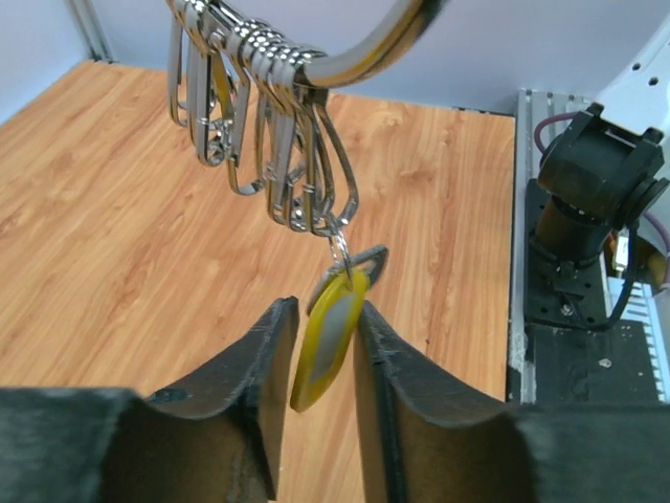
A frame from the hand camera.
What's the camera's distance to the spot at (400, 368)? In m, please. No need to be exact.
0.09 m

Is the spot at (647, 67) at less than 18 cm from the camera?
no

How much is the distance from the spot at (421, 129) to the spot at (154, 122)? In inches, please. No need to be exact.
15 in

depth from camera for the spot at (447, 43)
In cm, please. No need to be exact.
66 cm

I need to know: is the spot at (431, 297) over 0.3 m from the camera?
yes

